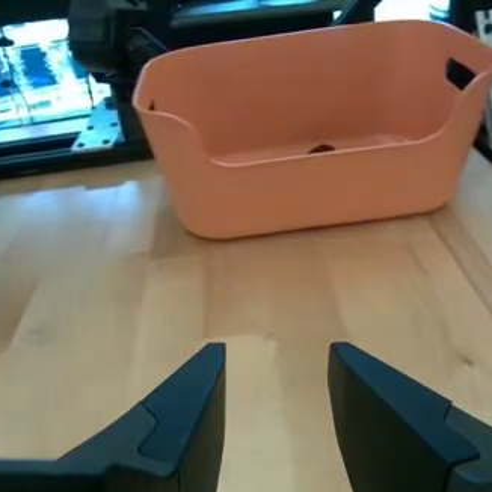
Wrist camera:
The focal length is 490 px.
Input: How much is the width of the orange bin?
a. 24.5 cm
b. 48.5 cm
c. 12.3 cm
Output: a
